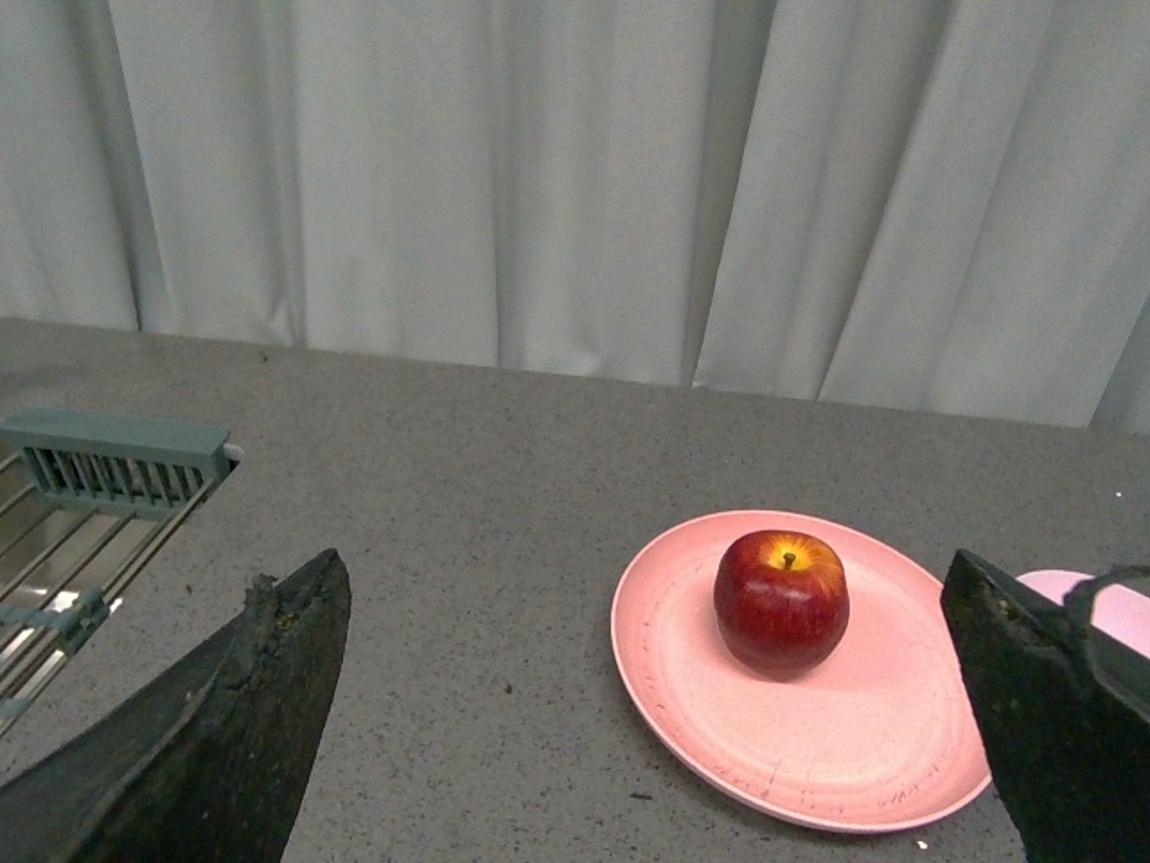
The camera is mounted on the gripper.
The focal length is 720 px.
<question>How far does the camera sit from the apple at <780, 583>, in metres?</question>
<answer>0.396 metres</answer>
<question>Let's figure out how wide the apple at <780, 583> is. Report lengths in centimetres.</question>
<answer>7.4 centimetres</answer>
